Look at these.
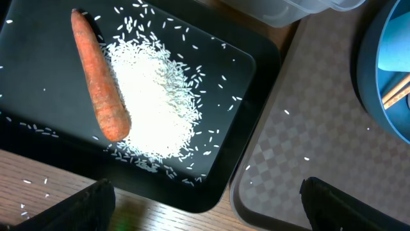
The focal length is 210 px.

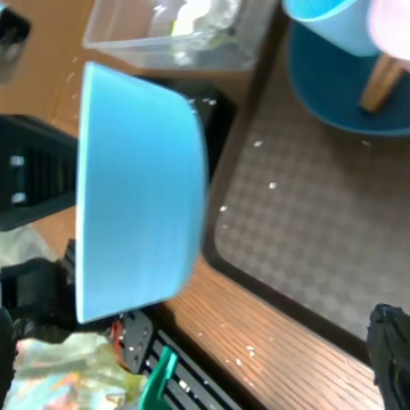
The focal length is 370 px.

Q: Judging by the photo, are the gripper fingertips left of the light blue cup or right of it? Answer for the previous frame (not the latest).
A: Left
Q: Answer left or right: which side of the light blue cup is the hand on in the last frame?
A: Right
